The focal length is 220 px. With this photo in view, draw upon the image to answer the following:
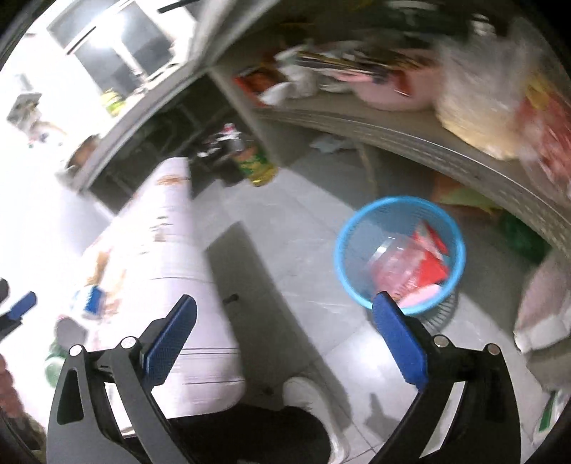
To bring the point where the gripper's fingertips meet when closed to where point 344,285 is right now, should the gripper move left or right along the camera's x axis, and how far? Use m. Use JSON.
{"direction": "right", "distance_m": 0.110}

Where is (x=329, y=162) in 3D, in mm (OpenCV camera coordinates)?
(222, -348, 980)

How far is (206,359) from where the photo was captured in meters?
0.163

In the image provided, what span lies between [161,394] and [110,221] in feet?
4.486

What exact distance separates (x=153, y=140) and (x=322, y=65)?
4.098 ft

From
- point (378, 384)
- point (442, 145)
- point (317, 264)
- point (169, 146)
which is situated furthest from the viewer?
point (169, 146)

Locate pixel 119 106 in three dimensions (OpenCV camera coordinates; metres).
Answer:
(-1.235, -0.977, 1.087)

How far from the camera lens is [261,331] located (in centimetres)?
65.4

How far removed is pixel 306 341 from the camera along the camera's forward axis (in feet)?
1.856

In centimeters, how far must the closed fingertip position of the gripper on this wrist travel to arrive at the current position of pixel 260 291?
64.7

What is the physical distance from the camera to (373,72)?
22.7 centimetres

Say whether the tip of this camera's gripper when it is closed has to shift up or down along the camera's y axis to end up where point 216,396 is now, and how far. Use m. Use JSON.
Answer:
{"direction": "down", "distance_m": 0.097}

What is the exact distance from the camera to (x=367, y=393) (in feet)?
1.322

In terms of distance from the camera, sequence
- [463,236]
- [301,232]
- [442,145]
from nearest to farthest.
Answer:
[442,145] → [463,236] → [301,232]

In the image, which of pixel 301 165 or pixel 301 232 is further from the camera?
pixel 301 165

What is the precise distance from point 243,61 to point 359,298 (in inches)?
40.35

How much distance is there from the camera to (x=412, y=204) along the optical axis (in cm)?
40.5

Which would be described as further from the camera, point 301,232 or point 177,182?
point 301,232

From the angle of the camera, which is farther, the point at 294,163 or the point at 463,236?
the point at 294,163

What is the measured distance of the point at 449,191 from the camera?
0.437 meters

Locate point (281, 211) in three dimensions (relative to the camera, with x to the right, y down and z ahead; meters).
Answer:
(-0.008, -0.104, 0.944)

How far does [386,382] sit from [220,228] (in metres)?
1.004

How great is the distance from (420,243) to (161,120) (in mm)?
1411

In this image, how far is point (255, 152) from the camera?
40.74 inches

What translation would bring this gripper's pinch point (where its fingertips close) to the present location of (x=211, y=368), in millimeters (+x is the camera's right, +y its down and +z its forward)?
(-63, 78, 29)

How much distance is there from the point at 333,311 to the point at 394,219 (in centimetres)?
30.3

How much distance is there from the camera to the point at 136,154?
124.9 centimetres
